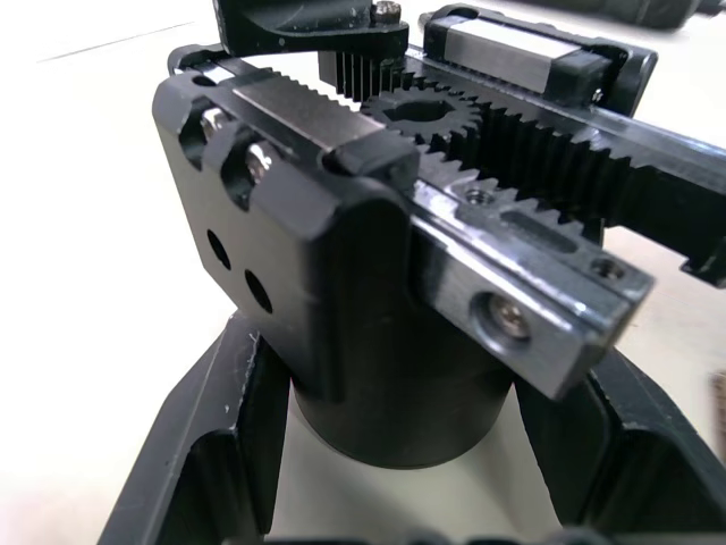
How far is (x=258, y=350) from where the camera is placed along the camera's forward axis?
0.070 m

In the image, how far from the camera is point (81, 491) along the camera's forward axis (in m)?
0.083

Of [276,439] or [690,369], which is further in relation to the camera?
[690,369]

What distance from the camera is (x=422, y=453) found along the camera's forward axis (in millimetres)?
82

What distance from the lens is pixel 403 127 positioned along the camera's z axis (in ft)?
0.209

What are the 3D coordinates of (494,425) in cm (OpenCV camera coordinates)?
(2.8, 3.3, 9.5)

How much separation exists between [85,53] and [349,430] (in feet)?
0.863

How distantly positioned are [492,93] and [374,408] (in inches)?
2.07

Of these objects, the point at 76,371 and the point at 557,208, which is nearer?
the point at 557,208

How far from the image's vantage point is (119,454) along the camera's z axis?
88 millimetres

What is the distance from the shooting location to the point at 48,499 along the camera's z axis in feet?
0.267

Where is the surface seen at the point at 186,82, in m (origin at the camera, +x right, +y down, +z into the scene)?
(-0.026, -0.028, 0.066)

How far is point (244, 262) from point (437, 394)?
0.119 ft

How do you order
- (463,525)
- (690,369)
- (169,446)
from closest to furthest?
(169,446) → (463,525) → (690,369)

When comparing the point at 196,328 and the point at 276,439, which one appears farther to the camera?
the point at 196,328

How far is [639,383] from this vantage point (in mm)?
66

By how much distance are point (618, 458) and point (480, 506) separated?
3.3 centimetres

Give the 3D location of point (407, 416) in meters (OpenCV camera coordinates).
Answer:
(0.007, 0.024, 0.074)

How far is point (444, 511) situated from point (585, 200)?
2.40 inches

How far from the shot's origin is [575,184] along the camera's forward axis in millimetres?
64

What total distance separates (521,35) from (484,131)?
0.017 metres

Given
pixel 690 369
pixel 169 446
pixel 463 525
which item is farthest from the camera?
pixel 690 369

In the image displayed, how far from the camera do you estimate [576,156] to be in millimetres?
62
